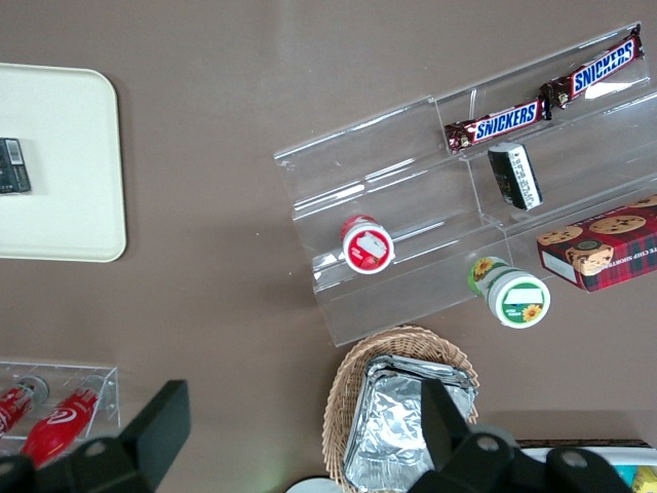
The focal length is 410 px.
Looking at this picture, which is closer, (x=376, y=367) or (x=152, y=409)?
(x=152, y=409)

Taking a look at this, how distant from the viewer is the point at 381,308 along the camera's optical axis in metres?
0.502

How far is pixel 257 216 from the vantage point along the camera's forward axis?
0.584 metres

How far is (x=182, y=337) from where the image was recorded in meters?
0.626

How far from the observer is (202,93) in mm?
539

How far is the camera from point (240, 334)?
625mm

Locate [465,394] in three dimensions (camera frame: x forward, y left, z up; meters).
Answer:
(0.568, -0.181, -0.210)

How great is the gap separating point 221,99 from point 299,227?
0.201 meters

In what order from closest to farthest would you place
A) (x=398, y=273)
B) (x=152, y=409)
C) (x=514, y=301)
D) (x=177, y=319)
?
(x=152, y=409), (x=514, y=301), (x=398, y=273), (x=177, y=319)

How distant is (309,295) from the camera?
0.616m

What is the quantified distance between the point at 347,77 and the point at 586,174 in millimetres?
360

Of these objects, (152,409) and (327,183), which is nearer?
(152,409)

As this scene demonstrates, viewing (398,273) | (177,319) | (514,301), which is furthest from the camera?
(177,319)

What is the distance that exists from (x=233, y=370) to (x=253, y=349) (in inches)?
1.85

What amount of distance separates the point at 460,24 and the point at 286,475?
730mm

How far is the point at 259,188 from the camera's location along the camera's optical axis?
57.4 cm

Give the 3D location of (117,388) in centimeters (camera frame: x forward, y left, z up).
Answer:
(64.4, 34.1, -22.8)

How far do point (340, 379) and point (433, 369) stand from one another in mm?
136

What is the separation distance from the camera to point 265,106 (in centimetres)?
54.6

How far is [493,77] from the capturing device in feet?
1.788

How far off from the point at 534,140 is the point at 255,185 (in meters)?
0.390

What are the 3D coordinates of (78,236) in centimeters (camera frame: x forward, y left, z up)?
(58.0, 36.2, 1.0)

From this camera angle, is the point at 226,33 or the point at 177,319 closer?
the point at 226,33
